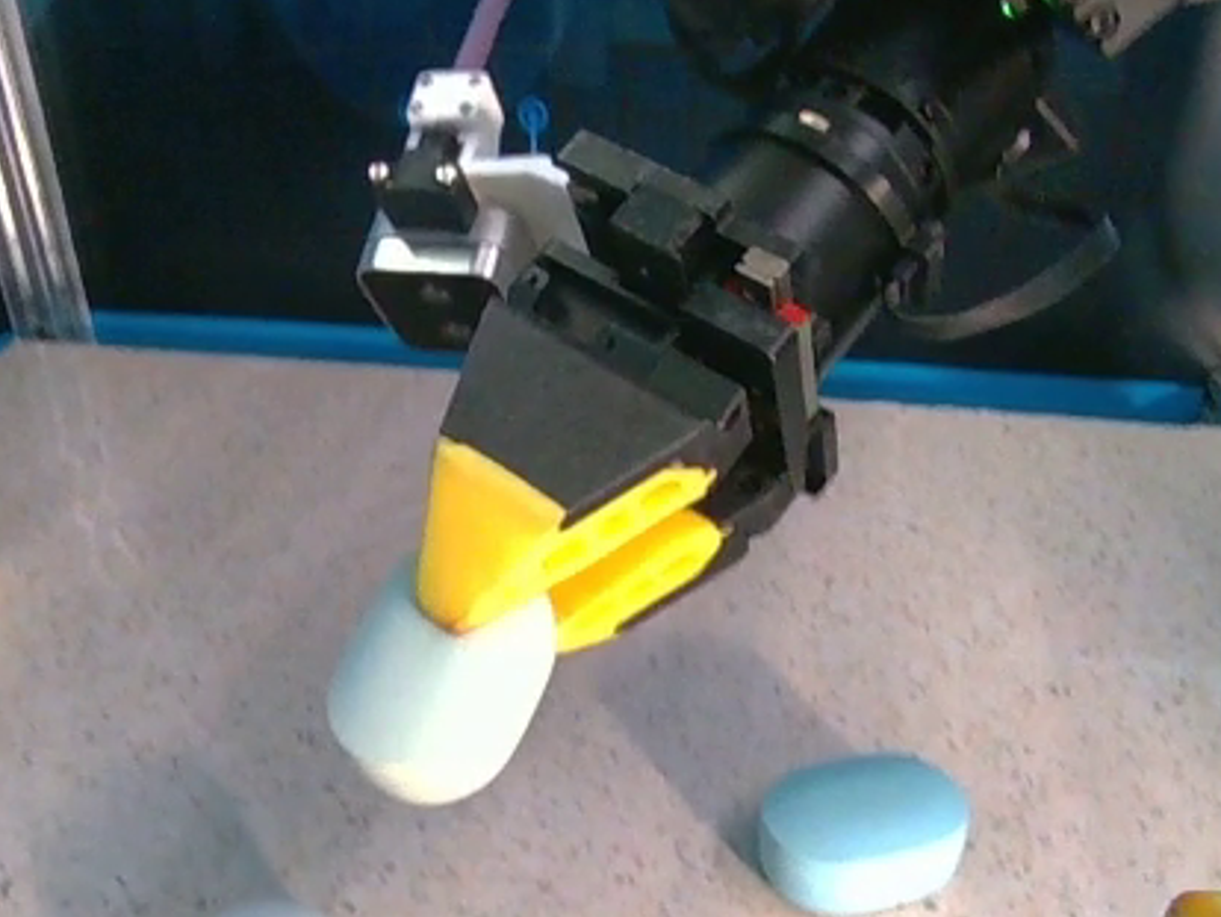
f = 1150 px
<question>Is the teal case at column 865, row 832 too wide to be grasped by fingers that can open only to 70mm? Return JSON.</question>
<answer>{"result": false}</answer>
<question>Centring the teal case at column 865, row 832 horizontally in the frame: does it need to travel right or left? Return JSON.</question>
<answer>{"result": "left"}</answer>
